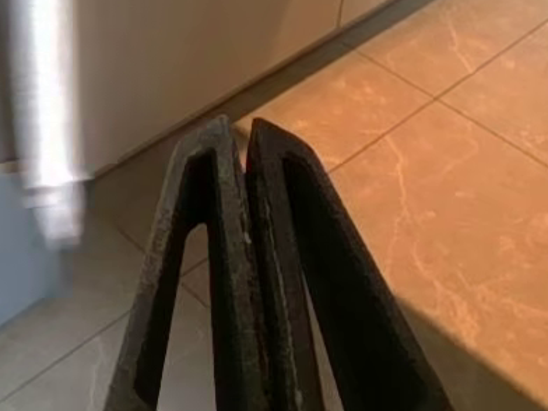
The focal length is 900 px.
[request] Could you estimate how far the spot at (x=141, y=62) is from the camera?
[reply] around 116 centimetres
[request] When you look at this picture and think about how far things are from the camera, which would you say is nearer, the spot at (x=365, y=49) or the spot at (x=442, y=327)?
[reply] the spot at (x=442, y=327)
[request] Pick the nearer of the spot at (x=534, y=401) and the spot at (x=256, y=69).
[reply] the spot at (x=534, y=401)
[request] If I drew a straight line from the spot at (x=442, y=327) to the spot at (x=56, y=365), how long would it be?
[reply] around 50 centimetres
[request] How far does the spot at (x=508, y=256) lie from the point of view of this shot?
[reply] around 131 centimetres
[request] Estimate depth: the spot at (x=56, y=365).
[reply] around 112 centimetres
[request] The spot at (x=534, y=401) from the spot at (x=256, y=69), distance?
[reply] around 60 centimetres
